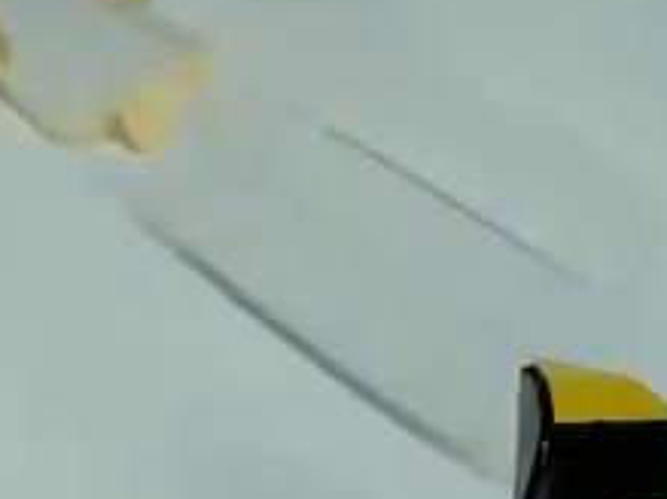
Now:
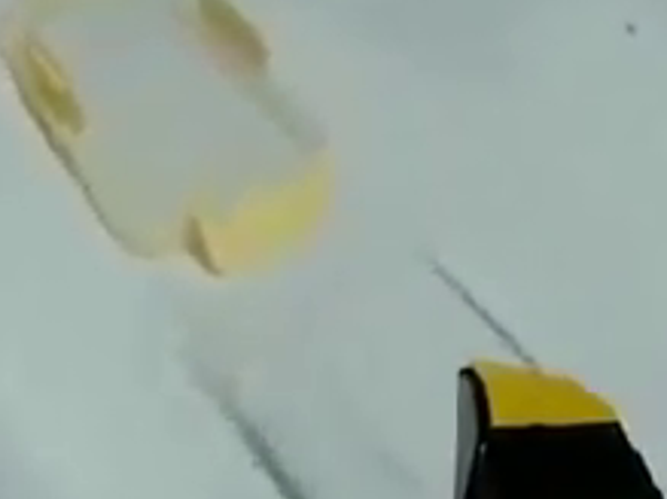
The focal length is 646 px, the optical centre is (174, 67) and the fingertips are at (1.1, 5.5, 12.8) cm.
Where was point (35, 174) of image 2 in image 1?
out of view
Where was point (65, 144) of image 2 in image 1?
out of view
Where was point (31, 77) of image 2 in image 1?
out of view
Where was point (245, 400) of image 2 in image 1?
[177, 232]
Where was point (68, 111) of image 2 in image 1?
out of view
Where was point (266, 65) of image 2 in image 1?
[157, 2]
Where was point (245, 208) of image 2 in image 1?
[154, 100]
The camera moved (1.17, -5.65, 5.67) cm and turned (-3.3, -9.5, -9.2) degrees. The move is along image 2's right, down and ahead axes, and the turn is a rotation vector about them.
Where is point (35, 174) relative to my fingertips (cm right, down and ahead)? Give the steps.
Match in image 1: out of view, so can't triangulate
Estimated depth ~ 26.9 cm
Right of the camera ~ -5.9 cm
Down from the camera ~ 4.6 cm
From the fingertips = (right, down, depth) - fingertips = (-5.9, 4.6, 26.9) - (1.1, 5.5, 12.8) = (-7.0, -0.9, 14.1) cm
Between the fingers? no
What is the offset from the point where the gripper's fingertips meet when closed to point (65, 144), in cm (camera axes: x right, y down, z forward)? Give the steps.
Match in image 1: out of view, so can't triangulate
Estimated depth ~ 27.4 cm
Right of the camera = (x - centre x) * depth / focal length = (65 - 174) * 27.4 / 646 = -4.6 cm
Down from the camera = (y - centre y) * depth / focal length = (144 - 67) * 27.4 / 646 = 3.3 cm
From the fingertips = (right, down, depth) - fingertips = (-4.6, 3.3, 27.4) - (1.1, 5.5, 12.8) = (-5.7, -2.2, 14.6) cm
Between the fingers? no
